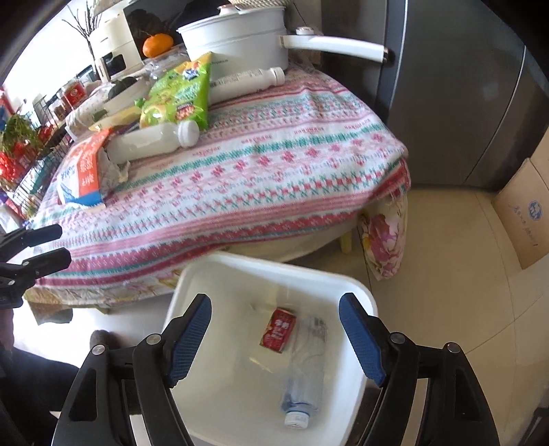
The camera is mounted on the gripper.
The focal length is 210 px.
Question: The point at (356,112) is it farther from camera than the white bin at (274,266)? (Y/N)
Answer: Y.

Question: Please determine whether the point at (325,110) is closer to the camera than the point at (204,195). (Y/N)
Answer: N.

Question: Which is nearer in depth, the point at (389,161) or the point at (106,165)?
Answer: The point at (389,161).

